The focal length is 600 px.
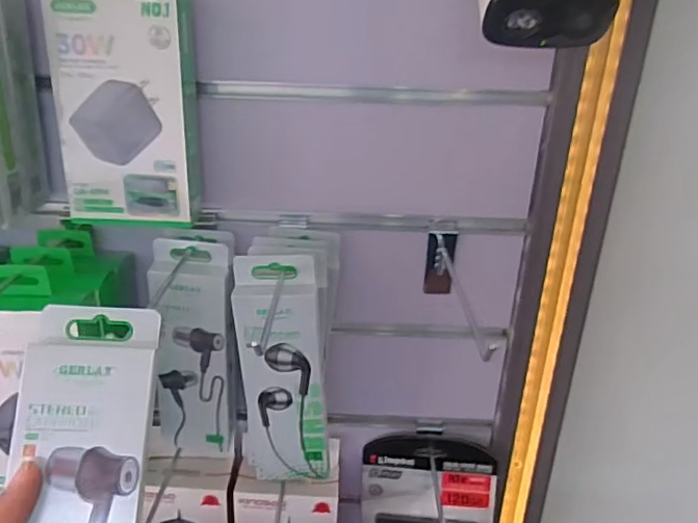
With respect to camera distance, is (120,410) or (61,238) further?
(61,238)

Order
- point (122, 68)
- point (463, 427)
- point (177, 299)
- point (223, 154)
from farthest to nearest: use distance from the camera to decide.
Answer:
1. point (463, 427)
2. point (223, 154)
3. point (177, 299)
4. point (122, 68)

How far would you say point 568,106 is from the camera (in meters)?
0.439

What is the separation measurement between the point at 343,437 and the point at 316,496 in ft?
0.197

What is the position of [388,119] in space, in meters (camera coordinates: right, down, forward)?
(0.033, -0.121, 0.509)

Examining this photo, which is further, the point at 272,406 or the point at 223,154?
the point at 223,154

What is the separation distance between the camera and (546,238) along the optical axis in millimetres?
481

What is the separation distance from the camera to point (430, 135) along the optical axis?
0.507 meters

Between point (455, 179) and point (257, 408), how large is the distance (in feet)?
0.821

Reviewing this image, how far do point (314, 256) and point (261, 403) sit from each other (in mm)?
129

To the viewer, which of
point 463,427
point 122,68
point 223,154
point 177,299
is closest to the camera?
point 122,68

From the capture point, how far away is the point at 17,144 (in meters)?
0.428

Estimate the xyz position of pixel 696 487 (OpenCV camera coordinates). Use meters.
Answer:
(0.398, 0.259, 0.703)

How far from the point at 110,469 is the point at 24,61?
0.996ft

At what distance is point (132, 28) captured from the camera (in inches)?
15.30

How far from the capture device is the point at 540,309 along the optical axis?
0.538 meters

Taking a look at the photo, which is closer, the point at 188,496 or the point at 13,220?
the point at 13,220

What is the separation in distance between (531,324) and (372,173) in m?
0.191

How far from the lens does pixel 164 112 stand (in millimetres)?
414

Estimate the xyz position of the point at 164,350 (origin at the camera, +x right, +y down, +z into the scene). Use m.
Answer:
(-0.152, 0.074, 0.496)

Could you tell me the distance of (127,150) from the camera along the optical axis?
1.390 ft

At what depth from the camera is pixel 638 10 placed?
41.0cm

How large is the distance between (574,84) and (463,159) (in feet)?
0.350
